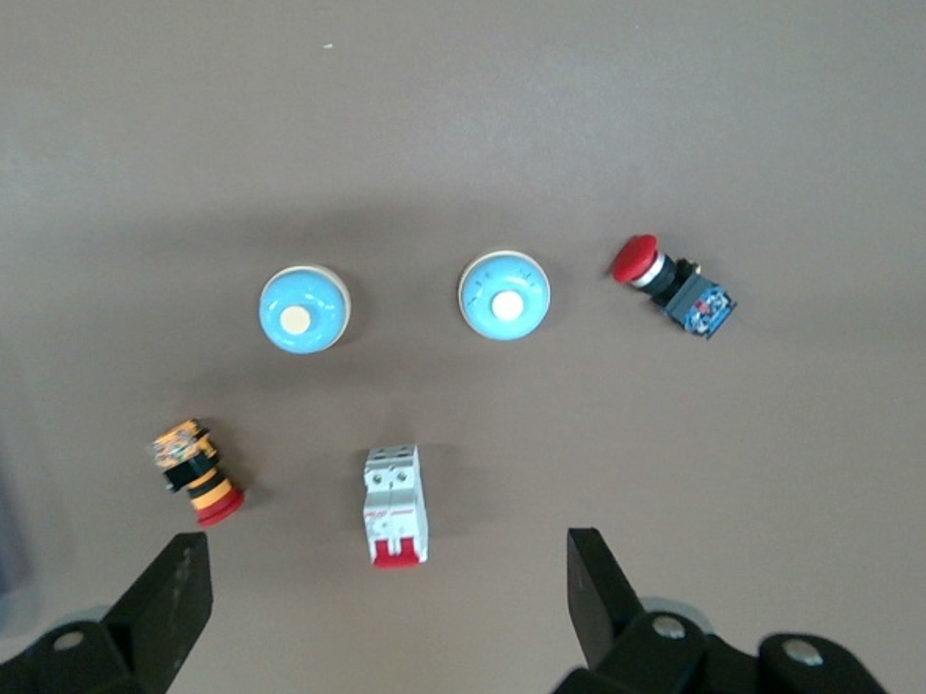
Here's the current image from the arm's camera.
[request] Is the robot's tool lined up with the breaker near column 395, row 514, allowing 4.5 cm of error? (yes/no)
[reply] No
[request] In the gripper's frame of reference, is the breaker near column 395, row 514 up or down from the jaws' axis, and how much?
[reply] Down: 10.0 cm
